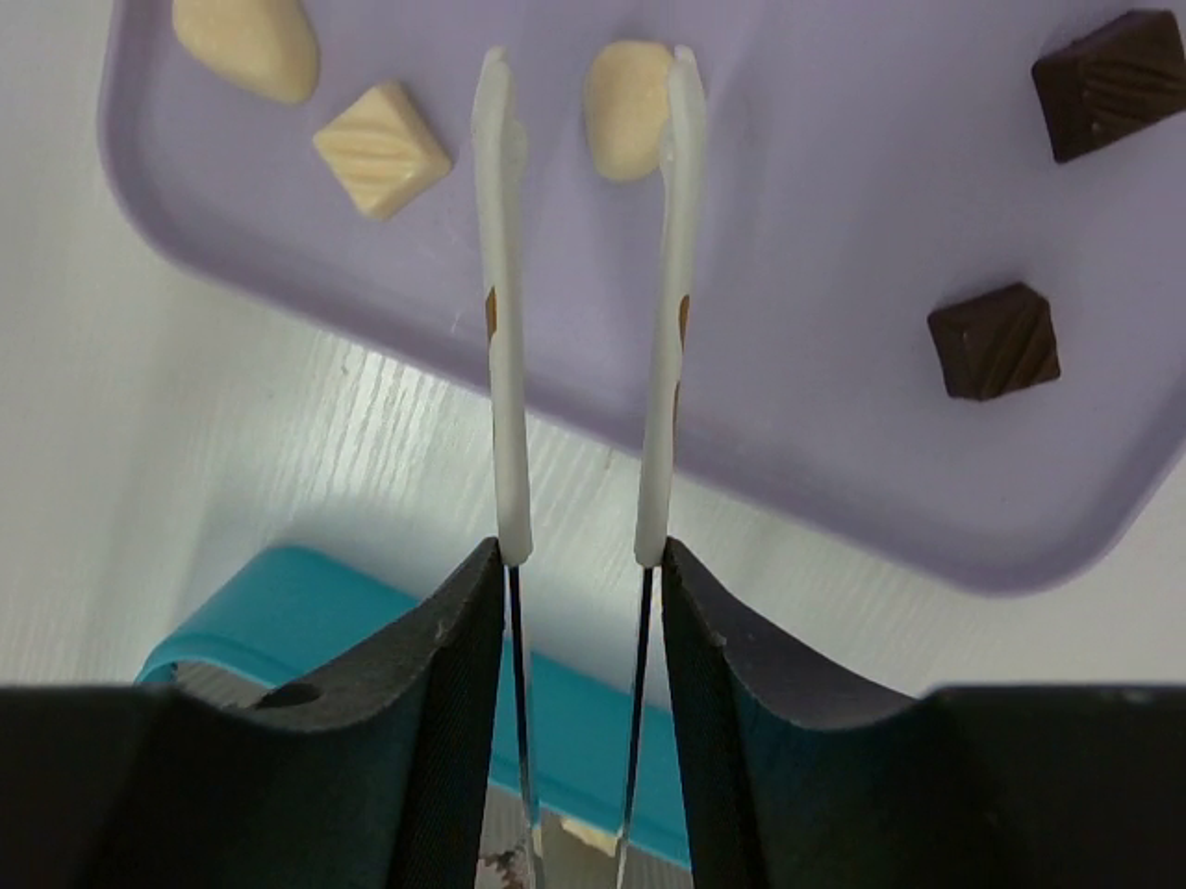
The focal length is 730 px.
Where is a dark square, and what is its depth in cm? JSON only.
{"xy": [994, 338], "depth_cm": 18.9}
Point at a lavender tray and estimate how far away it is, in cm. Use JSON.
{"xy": [886, 186], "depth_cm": 19.2}
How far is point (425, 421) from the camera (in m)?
0.22
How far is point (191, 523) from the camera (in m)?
0.24
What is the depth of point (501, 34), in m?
0.19
